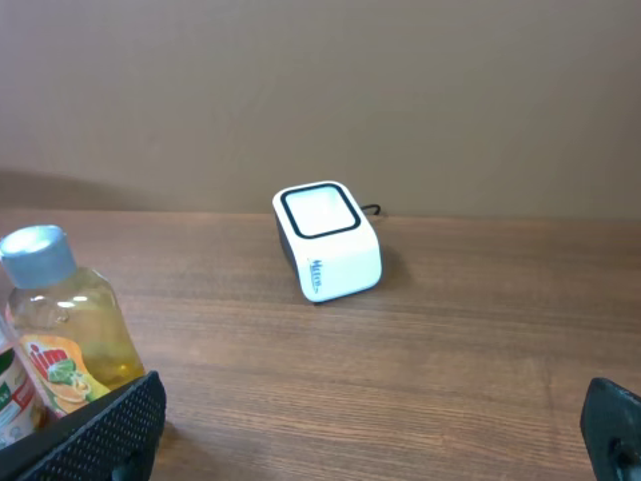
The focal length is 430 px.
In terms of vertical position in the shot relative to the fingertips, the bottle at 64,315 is further up.
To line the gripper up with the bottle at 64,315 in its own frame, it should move 6.9 inches left and 2.7 inches down.
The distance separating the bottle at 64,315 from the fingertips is 9.0 inches.
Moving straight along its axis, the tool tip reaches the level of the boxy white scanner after 12.9 inches.
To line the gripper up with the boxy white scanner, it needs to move 1.9 inches left.
